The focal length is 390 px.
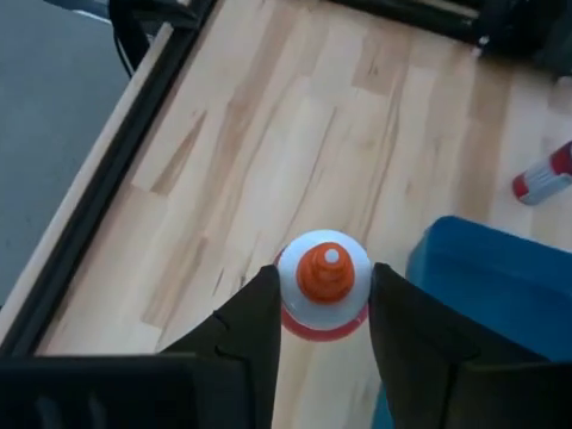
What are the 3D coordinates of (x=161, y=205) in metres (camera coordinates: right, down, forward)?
(-0.123, -0.009, 0.383)

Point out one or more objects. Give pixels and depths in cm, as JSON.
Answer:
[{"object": "orange-tipped food coloring bottle", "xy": [324, 286], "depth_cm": 9.9}]

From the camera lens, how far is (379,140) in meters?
0.415

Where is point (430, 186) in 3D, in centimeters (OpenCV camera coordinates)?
(15.1, -2.9, 39.9)

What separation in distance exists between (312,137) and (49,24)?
167.1 centimetres

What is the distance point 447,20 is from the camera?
45.9cm

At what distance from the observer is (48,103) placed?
145.6 centimetres

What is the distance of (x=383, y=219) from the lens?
0.385 meters

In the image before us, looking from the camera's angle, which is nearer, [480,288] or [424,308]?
[424,308]

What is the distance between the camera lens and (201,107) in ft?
1.381

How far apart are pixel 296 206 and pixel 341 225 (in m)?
0.049

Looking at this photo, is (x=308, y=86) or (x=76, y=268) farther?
(x=308, y=86)

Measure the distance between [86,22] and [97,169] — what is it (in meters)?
1.550

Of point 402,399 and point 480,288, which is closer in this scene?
point 402,399

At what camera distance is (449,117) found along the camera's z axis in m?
0.427

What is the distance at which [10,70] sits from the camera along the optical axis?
1.495 meters

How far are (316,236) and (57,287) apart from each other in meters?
0.322

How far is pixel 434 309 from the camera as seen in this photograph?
0.076 m
